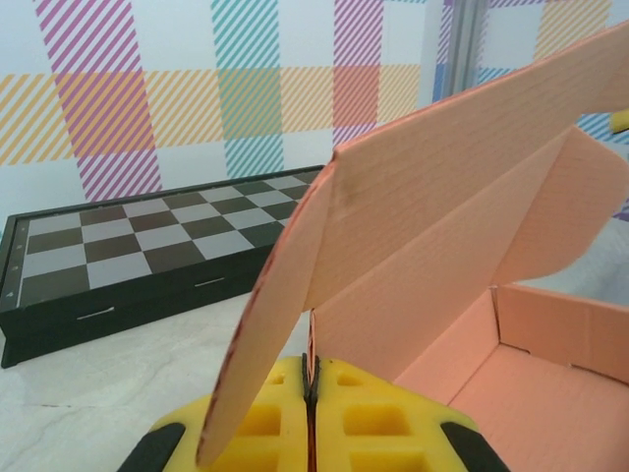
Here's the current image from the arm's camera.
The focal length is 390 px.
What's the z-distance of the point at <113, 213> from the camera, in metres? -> 0.374 m
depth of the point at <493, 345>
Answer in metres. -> 0.220 m
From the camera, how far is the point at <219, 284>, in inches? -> 11.9 in
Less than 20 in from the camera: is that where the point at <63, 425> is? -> Yes
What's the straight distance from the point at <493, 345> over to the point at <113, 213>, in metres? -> 0.345 m
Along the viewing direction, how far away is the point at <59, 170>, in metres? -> 0.421 m
